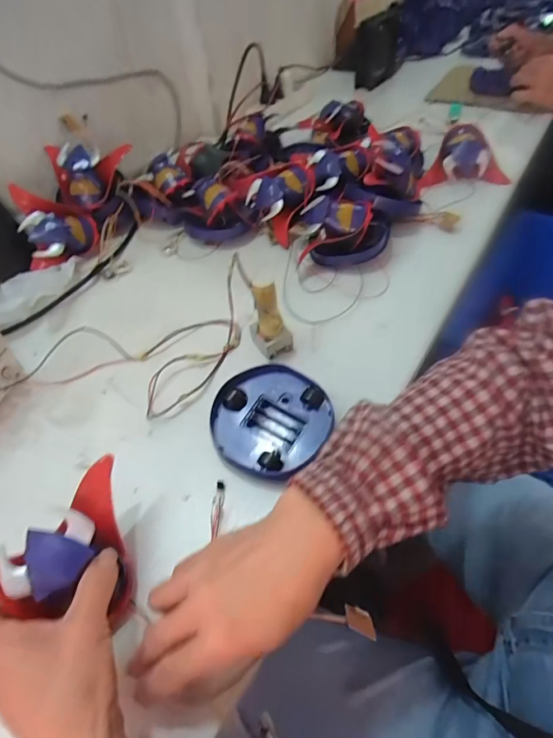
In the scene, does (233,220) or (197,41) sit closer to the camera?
(233,220)

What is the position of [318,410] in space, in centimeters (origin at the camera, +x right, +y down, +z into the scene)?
(3.9, 3.8, 39.2)

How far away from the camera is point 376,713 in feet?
1.258

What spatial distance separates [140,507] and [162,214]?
443 millimetres

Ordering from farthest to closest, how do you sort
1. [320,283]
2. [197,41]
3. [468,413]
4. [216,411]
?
[197,41], [320,283], [216,411], [468,413]

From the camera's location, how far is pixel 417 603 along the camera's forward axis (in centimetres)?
47.5

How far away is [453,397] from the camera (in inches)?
11.43

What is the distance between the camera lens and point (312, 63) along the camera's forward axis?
3.410 feet

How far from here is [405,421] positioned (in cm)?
28.4

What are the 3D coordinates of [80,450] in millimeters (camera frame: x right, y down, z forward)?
(-189, 79, 411)

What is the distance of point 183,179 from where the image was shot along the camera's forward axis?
2.023 ft

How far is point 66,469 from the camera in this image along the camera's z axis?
397 mm

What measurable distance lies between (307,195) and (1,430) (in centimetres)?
46.3

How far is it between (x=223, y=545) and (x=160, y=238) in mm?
516

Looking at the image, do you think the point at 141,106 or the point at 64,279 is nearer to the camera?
the point at 64,279

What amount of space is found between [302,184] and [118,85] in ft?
1.182

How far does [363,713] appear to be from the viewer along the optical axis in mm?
385

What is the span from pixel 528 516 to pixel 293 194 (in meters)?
0.499

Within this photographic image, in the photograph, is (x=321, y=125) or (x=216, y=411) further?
(x=321, y=125)

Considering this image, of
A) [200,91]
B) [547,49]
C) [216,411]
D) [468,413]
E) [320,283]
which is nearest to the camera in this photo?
[468,413]

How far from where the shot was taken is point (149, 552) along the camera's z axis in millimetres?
344

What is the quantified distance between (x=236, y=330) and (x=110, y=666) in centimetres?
33.6

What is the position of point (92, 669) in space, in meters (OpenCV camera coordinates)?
(-0.103, 0.168, 0.238)
